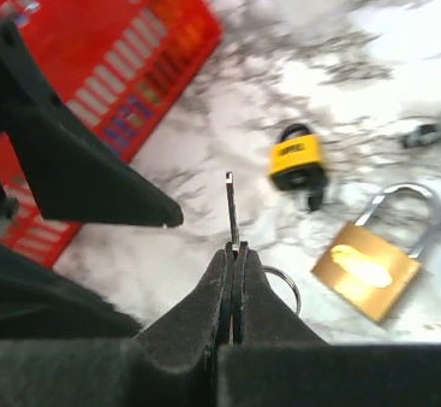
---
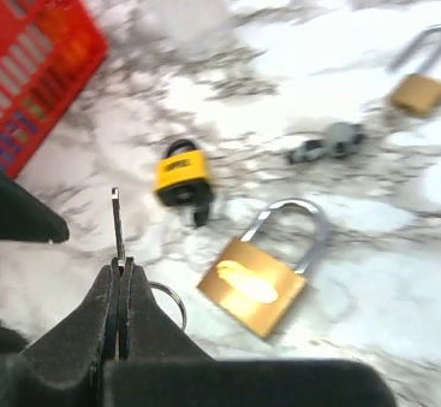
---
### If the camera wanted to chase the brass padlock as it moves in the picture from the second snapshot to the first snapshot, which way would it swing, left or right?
Right

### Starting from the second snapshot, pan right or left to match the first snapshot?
Left

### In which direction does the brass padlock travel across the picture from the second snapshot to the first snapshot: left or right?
Right

